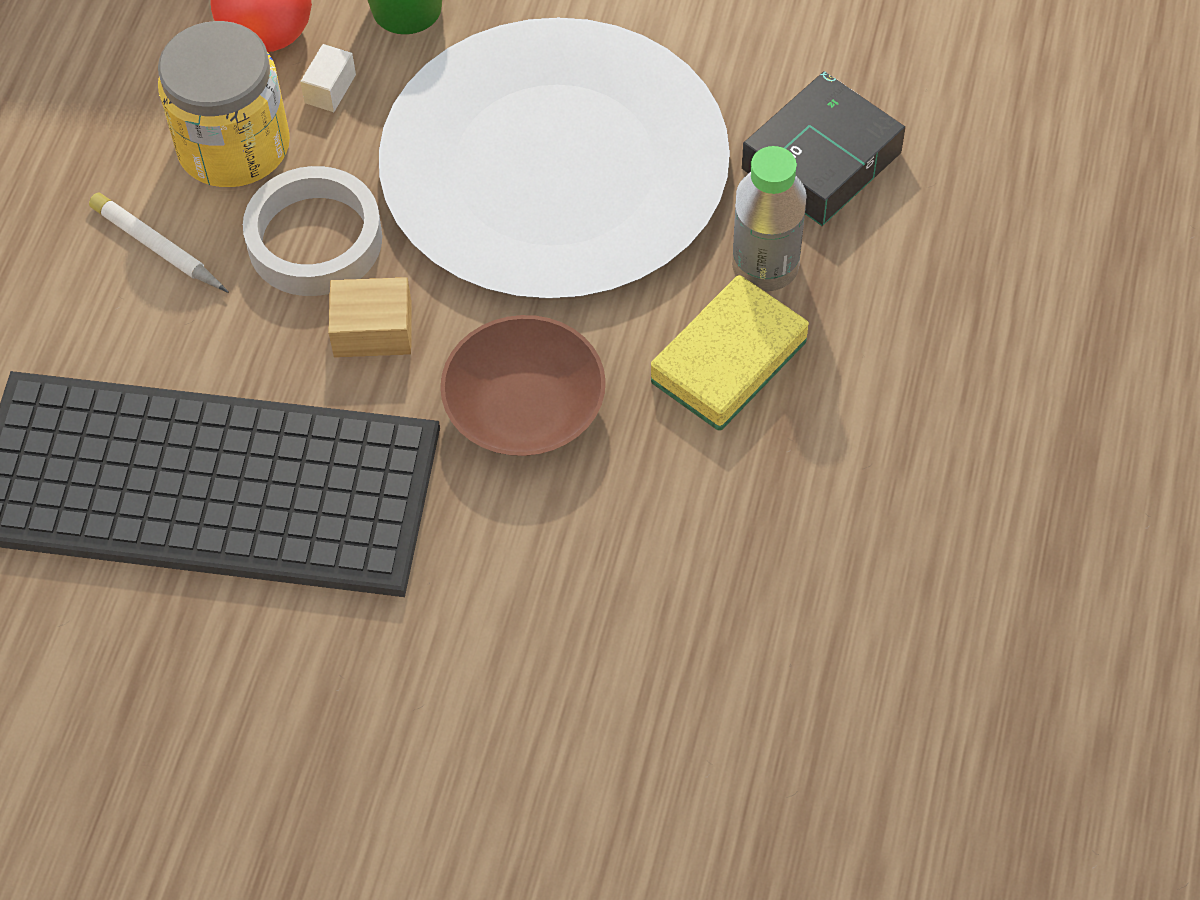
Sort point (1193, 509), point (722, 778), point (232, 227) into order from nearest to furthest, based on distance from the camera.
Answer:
point (722, 778), point (1193, 509), point (232, 227)

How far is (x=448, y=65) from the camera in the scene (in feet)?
5.53

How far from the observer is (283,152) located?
165.0 centimetres

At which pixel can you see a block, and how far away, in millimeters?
(328, 78), 1665 millimeters

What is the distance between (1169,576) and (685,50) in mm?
545

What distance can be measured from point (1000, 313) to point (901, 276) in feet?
0.24

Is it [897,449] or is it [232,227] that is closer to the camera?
[897,449]

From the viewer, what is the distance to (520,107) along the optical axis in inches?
66.02

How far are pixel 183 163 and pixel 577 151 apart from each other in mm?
287

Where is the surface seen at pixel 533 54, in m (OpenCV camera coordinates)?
(-0.050, -0.297, 1.693)

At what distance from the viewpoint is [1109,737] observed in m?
1.42

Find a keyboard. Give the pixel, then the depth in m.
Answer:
[212, 483], 1.508 m

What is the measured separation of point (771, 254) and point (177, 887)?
57.9 centimetres

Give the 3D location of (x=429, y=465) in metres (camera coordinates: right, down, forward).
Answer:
(-0.114, 0.010, 1.514)

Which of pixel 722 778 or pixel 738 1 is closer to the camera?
pixel 722 778

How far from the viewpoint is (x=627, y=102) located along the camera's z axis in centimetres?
167.6

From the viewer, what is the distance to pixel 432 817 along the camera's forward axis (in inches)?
55.15

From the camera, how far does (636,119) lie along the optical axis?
167.0cm

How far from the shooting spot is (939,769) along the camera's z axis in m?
1.41
